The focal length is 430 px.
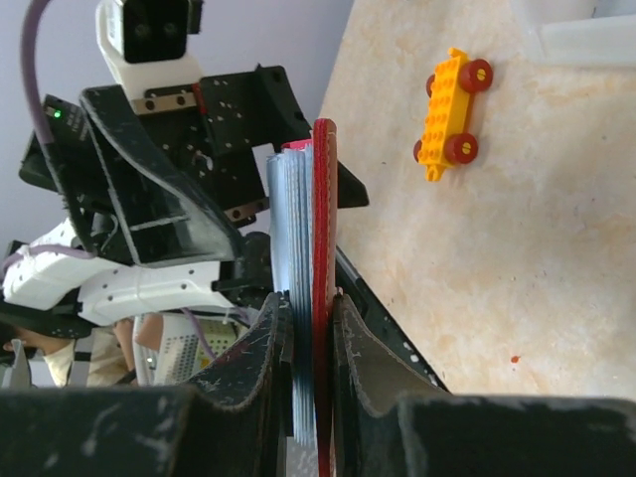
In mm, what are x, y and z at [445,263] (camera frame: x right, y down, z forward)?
(117, 23, 391)

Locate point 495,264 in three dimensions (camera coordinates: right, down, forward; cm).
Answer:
(14.1, 2.1, 33.8)

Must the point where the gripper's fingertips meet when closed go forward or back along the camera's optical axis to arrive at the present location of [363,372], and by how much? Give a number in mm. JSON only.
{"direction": "back", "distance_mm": 69}

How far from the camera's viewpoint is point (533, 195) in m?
0.315

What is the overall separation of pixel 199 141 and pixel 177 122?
1.7 cm

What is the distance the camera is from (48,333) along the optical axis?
535mm

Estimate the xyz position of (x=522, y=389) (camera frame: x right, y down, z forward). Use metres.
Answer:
(0.145, 0.107, 0.299)

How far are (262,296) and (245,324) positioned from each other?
1.429ft

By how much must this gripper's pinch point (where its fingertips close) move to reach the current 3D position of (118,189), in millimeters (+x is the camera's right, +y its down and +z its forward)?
(-108, -48, 87)

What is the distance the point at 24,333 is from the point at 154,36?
0.586 meters

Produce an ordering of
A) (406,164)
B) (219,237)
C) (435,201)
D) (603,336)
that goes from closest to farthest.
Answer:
(219,237) < (603,336) < (435,201) < (406,164)

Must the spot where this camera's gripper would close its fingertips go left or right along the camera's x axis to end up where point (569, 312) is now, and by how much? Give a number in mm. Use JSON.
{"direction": "right", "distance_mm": 165}

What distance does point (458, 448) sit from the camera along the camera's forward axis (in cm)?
3.0

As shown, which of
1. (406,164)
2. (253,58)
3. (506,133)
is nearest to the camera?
(506,133)

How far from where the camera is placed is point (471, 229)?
0.368 m

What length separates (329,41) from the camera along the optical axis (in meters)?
0.735

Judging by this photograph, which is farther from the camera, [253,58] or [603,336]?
[253,58]

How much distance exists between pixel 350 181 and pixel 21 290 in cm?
41.9

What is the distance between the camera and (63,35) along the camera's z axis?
0.627 m

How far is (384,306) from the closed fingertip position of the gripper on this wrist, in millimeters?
337

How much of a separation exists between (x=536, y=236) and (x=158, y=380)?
0.882m

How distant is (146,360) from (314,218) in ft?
3.366

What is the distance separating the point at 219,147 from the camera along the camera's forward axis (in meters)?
0.273

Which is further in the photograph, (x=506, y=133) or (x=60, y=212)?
(x=60, y=212)

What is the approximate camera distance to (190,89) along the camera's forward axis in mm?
267

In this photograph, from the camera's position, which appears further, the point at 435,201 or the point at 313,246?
the point at 435,201

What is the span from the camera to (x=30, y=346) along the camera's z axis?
0.643 meters
